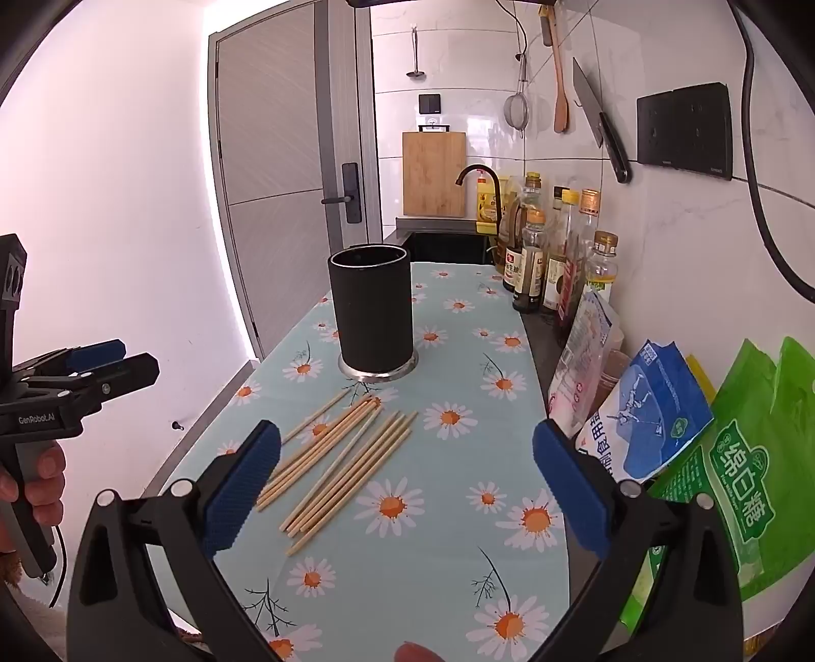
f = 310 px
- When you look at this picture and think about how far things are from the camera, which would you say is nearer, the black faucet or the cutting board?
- the black faucet
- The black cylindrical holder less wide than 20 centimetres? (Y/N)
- Y
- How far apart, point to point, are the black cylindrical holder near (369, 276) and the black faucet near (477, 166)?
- 82.7 centimetres
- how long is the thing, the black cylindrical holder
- 19.4 centimetres
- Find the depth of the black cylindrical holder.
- 35.7 centimetres
